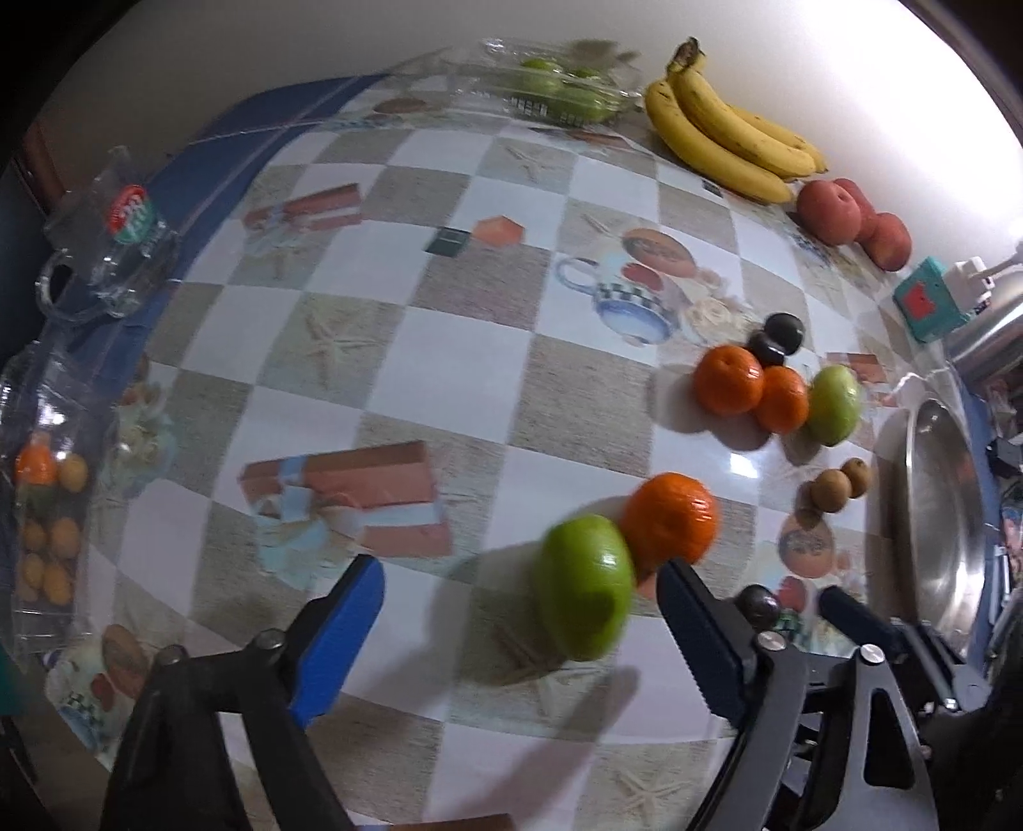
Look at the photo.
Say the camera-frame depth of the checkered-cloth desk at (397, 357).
approx. 176 millimetres
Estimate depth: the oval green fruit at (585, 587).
approx. 123 millimetres
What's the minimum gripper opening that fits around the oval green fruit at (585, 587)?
approx. 35 millimetres
